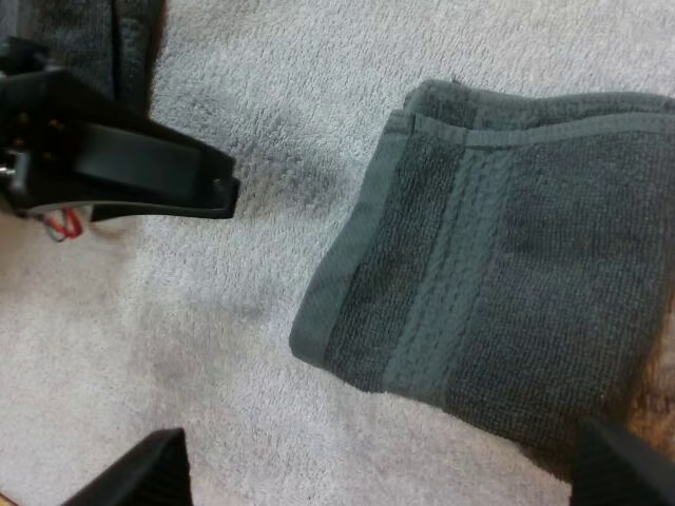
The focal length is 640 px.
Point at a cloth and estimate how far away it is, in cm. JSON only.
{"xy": [490, 287], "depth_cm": 26.7}
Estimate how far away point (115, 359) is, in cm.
38.9
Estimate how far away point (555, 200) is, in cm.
27.1
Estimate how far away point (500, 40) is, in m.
0.314
